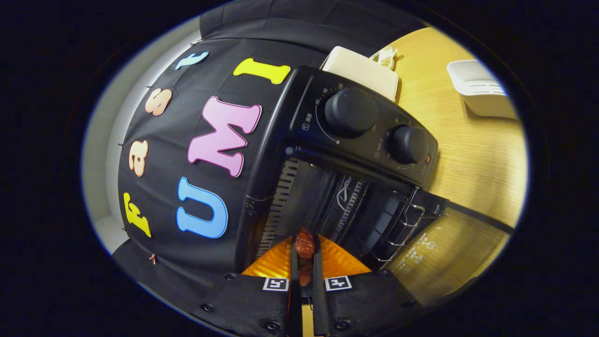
Input: Need to know the nearer one: pixel (x=208, y=177) or pixel (x=380, y=159). Reply in plain English.
Output: Measured from the camera, the closer of pixel (x=208, y=177) and pixel (x=380, y=159) is pixel (x=380, y=159).
Input: How far back from the lens is pixel (x=246, y=136) (centimetres)? Reply in plain English.
Output: From where the picture was taken, pixel (x=246, y=136) is about 62.1 centimeters away.
Input: quick check: pixel (x=403, y=249) or pixel (x=287, y=100) closer to cam? Reply in plain English.
Output: Measured from the camera, the closer of pixel (x=403, y=249) and pixel (x=287, y=100) is pixel (x=287, y=100).
Input: Pixel (x=319, y=133): less than 5 centimeters from camera? (Y/N)
Output: N
